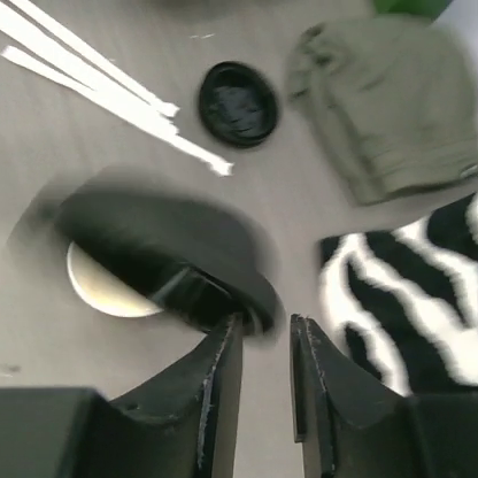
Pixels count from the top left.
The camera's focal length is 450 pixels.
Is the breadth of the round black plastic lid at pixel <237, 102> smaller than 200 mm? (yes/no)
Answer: yes
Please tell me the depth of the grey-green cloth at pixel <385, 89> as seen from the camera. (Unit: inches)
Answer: Depth: 21.9 in.
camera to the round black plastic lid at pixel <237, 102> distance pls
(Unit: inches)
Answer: It's roughly 19.0 in from the lens.
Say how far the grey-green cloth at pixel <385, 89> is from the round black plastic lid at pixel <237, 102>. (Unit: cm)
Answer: roughly 19.7 cm
